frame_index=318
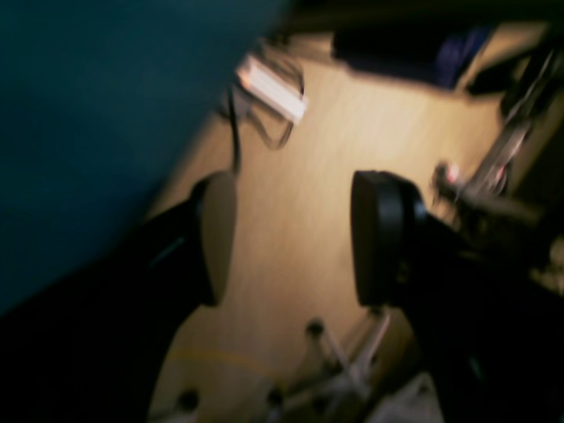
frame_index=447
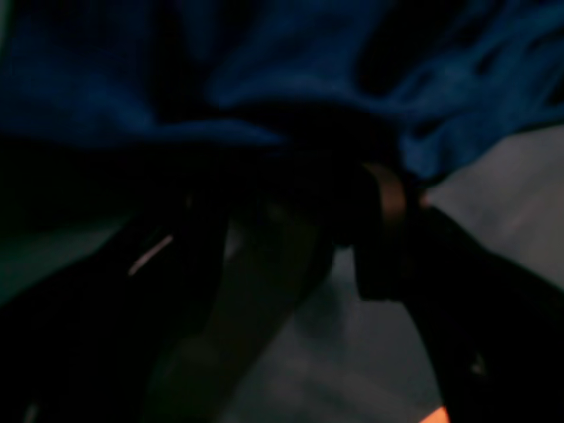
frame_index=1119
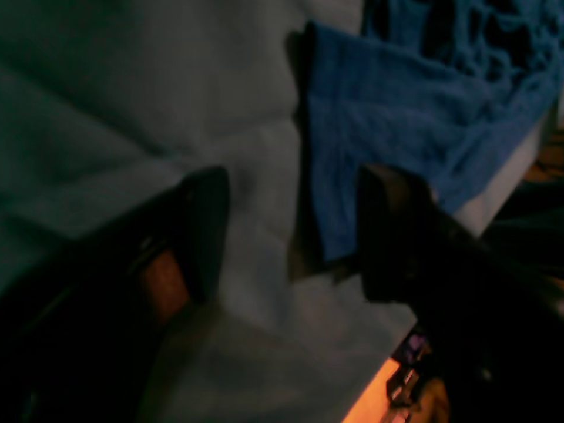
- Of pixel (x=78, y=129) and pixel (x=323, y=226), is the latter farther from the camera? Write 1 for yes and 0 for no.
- 1
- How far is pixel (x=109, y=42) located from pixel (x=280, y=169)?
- About 67 mm.
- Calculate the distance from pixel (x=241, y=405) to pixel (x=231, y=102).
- About 120 mm.
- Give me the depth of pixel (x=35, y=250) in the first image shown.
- About 85 mm.
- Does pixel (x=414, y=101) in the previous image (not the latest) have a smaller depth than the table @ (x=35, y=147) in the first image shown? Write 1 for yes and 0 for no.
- 0
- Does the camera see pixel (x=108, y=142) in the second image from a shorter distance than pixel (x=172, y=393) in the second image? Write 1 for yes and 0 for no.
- 1
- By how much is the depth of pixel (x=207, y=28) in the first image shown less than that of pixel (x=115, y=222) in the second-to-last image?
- 22 mm.
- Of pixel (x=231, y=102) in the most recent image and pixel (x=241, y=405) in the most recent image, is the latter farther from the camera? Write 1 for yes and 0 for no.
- 1
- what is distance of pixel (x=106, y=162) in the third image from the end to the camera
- About 86 mm.
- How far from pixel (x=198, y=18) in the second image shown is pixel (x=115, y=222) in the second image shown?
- About 68 mm.
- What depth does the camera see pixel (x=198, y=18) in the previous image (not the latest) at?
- About 96 mm.
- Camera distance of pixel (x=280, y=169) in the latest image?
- About 127 mm.
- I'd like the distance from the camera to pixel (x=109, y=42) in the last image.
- About 85 mm.
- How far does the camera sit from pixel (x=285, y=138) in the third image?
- About 127 mm.
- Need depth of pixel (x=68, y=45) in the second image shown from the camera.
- About 94 mm.
